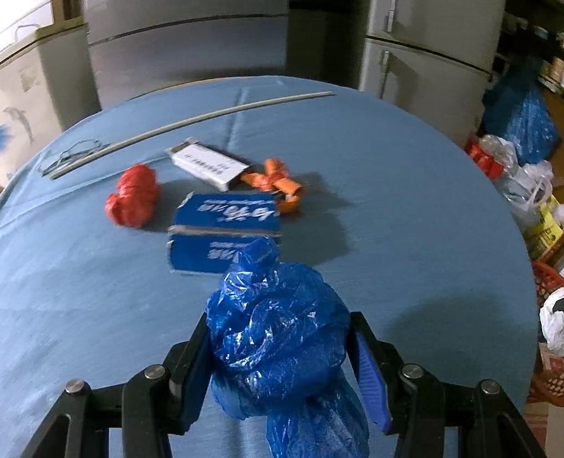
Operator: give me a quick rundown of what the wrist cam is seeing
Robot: The black gripper is over a rounded blue table, with a crumpled blue plastic bag at its jaws. Further out on the table are a blue box, a small white box, red and orange crumpled items, a long thin stick and a pair of glasses. Grey cabinets or appliances stand behind the table, and more bags are piled off to the right.
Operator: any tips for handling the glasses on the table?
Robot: Grip them gently by the frame and keep the jaws off the lenses.
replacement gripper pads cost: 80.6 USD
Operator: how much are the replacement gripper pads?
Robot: The replacement gripper pads cost 80.6 USD.
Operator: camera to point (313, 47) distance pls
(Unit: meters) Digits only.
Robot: 1.209
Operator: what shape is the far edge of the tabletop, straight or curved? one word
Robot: Curved
